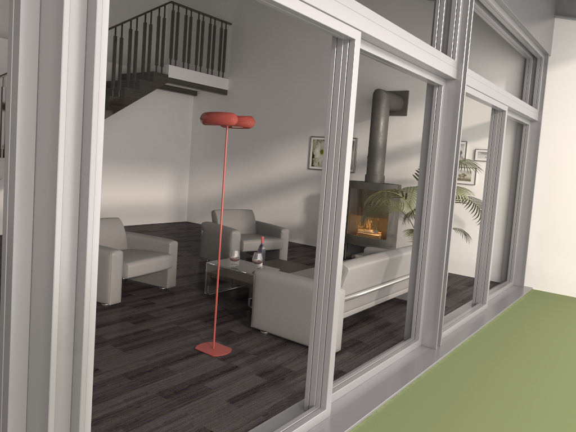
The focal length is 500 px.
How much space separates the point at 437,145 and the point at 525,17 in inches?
91.7

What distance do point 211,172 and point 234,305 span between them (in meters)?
5.66

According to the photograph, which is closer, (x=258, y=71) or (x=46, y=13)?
(x=46, y=13)

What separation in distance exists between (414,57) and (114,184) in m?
7.27

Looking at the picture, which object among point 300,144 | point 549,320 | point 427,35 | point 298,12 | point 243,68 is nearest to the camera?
point 298,12

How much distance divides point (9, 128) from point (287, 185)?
25.3ft

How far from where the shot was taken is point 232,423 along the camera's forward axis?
2.79m

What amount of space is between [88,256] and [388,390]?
8.06 feet

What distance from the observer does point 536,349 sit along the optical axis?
14.2 ft

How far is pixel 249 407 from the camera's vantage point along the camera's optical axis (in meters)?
2.98

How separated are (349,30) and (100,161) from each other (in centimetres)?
161

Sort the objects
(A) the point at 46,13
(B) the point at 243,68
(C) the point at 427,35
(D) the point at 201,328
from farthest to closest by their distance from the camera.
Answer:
(B) the point at 243,68
(C) the point at 427,35
(D) the point at 201,328
(A) the point at 46,13

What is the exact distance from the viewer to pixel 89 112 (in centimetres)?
148

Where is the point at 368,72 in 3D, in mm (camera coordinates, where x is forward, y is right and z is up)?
(8082, 1309, 2008)

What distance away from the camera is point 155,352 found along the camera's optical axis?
369cm

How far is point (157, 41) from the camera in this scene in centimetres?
855

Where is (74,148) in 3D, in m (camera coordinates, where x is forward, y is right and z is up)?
(1.49, -0.64, 0.14)

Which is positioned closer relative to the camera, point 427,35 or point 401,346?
point 401,346

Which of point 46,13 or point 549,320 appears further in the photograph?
point 549,320

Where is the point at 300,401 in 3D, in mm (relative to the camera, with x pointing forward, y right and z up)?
(3052, 77, -1256)

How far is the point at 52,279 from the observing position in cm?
143

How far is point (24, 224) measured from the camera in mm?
1471

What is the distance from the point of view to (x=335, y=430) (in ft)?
9.03
